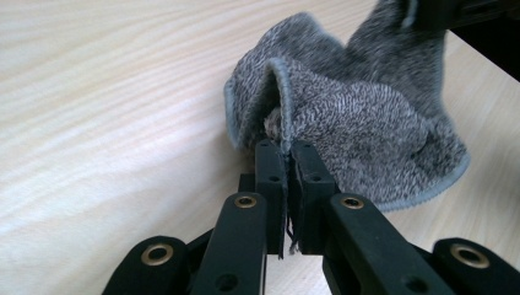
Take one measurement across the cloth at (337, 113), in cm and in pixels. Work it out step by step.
Physical size ~ 12.7 cm
Endpoints: (228, 135), (440, 93)
Size in pixels = sqrt((440 - 228)**2 + (135 - 93)**2) = 216 px
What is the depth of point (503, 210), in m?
0.231
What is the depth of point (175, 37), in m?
0.219
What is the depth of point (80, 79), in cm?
16.9
